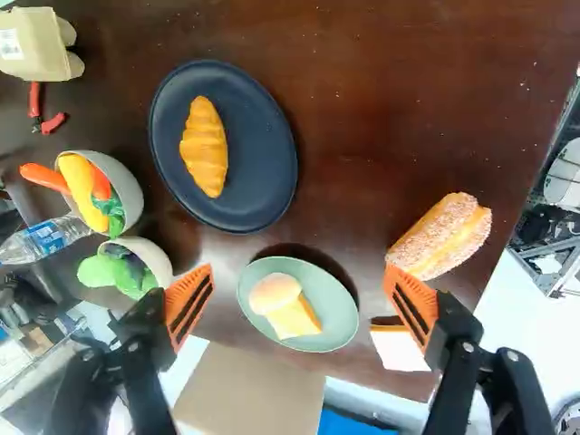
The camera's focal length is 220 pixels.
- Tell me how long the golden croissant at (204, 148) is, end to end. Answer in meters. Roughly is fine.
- 0.13 meters.
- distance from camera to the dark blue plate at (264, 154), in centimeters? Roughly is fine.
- Depth: 32 centimeters.
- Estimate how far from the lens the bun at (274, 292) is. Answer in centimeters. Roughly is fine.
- Depth: 37 centimeters.
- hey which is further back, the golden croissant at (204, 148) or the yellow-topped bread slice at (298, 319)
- The yellow-topped bread slice is the farther one.
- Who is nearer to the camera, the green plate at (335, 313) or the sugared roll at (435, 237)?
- Closer: the sugared roll
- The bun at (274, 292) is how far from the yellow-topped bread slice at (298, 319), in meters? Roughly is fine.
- I'd say 0.10 meters.
